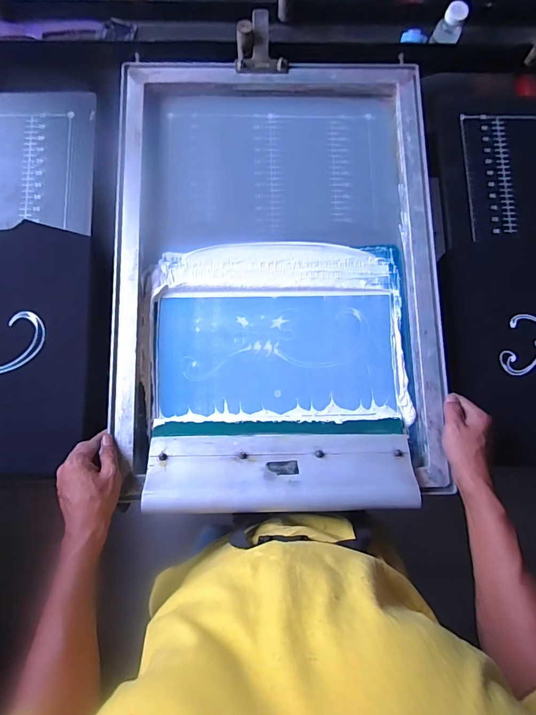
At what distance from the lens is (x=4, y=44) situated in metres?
0.658

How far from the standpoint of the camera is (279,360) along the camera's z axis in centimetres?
58.5

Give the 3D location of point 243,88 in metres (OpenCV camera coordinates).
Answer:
(-0.038, -0.417, 0.645)

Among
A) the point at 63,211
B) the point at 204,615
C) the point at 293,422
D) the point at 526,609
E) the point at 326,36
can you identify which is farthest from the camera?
the point at 326,36

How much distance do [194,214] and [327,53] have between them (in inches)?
14.40

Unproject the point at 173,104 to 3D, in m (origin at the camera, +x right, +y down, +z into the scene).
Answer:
(-0.147, -0.391, 0.642)

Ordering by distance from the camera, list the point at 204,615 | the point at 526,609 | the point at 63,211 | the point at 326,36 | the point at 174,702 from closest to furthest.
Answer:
1. the point at 174,702
2. the point at 204,615
3. the point at 526,609
4. the point at 63,211
5. the point at 326,36

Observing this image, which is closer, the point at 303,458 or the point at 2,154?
the point at 303,458

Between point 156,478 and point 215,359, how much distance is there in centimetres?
18.3

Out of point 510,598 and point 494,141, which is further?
point 494,141

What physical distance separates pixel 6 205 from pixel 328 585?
673 mm

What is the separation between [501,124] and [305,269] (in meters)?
0.405

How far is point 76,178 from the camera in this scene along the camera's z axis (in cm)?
62.9

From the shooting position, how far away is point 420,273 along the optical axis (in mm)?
588

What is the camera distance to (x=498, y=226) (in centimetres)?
62.9

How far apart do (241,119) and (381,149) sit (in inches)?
8.92

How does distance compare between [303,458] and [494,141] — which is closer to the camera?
[303,458]

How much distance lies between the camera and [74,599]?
40.9cm

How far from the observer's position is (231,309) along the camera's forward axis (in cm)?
59.6

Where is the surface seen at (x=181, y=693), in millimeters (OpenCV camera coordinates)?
(-52, 204, 232)

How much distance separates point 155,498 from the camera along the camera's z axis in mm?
485

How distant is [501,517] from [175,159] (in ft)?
2.160

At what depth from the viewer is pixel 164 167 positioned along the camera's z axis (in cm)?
62.6
